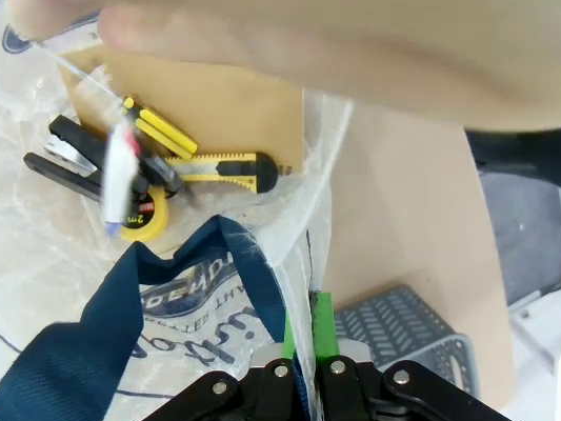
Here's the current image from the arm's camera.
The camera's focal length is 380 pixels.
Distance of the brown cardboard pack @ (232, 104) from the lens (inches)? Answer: 12.0 inches.
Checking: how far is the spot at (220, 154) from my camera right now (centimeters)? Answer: 33.8 centimeters.
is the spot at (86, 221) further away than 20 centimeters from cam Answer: Yes.
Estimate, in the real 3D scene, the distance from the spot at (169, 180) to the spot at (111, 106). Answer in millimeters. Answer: 86 millimeters.
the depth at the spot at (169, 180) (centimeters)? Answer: 33.2 centimeters.
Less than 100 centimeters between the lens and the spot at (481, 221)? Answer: Yes.
